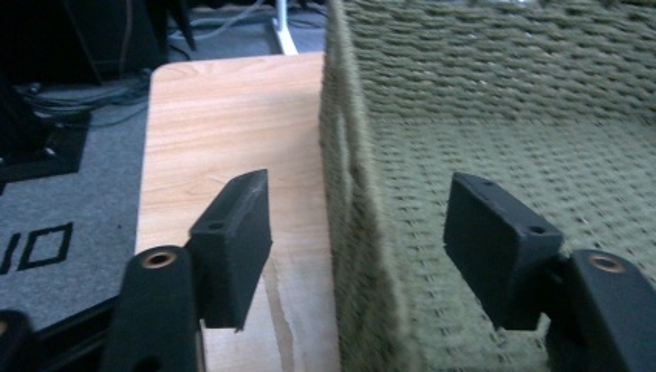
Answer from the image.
Give me the range from the camera to the grey carpeted floor @ column 68, row 192. Answer: 98.6 cm
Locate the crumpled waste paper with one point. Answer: Not in view
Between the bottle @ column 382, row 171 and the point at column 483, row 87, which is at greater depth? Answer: No bottle in view
